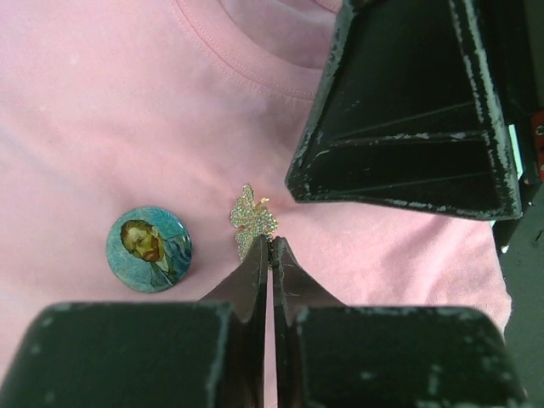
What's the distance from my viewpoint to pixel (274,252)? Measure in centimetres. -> about 12.8 centimetres
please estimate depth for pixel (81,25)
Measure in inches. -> about 6.6 inches
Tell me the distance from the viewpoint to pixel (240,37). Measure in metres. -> about 0.168 metres
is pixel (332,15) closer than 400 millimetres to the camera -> yes
